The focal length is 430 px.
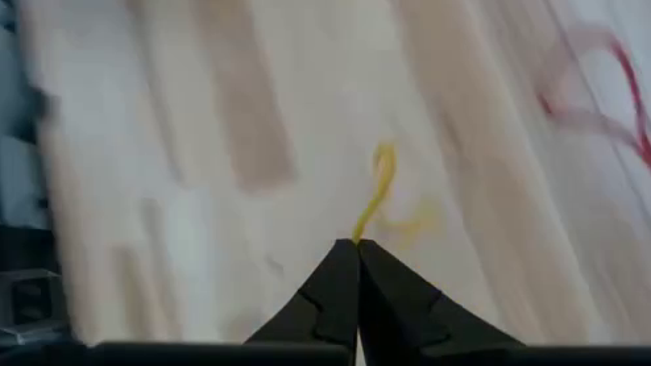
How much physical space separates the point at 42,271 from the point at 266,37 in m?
0.255

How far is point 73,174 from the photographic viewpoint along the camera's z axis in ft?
1.176

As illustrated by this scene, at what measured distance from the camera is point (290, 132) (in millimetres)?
277

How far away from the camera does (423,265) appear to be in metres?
0.239

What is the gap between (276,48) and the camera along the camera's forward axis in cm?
28.5

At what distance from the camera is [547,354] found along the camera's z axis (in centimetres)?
3.5

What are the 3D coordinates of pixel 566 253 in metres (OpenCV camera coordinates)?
(0.118, 0.035, 0.212)

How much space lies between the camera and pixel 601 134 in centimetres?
20.9

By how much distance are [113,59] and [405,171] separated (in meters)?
0.259

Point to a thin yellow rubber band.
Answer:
(378, 195)

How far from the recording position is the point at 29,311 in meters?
0.315

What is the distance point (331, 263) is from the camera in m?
0.089

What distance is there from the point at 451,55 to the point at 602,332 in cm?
15.8

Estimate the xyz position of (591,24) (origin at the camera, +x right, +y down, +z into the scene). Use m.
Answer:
(0.131, -0.078, 0.213)

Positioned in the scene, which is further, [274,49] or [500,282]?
[274,49]

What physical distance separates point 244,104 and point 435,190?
141 millimetres

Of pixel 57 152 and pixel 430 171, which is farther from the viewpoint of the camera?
pixel 57 152

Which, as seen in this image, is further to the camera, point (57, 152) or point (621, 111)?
point (57, 152)
